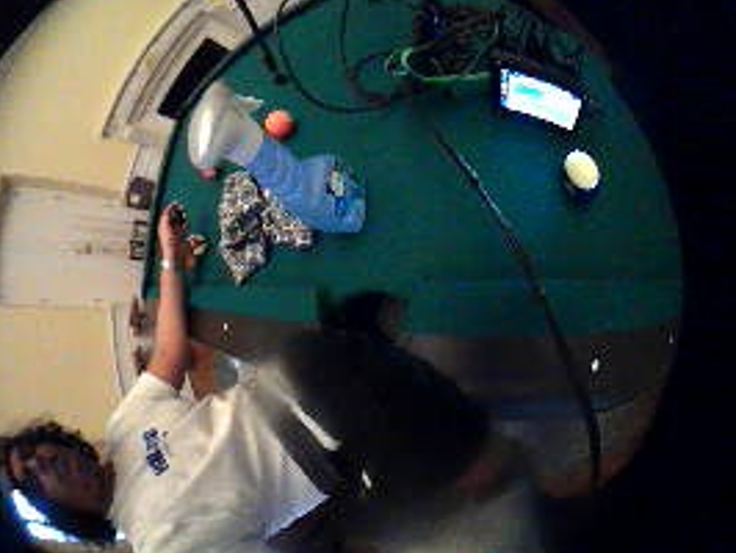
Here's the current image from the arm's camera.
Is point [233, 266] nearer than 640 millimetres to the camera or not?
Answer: yes
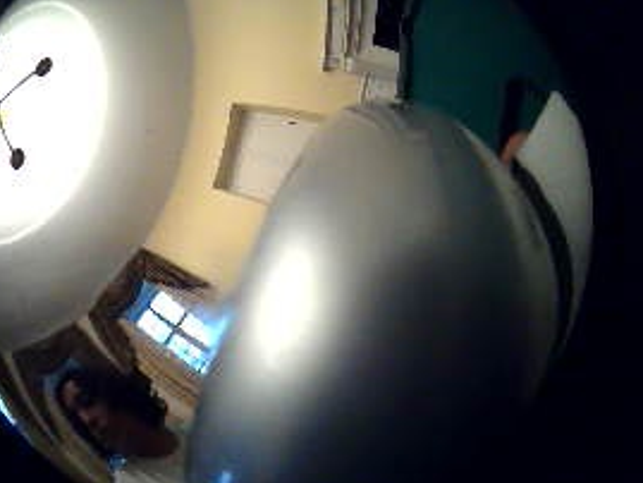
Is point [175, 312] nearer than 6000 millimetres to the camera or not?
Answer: yes
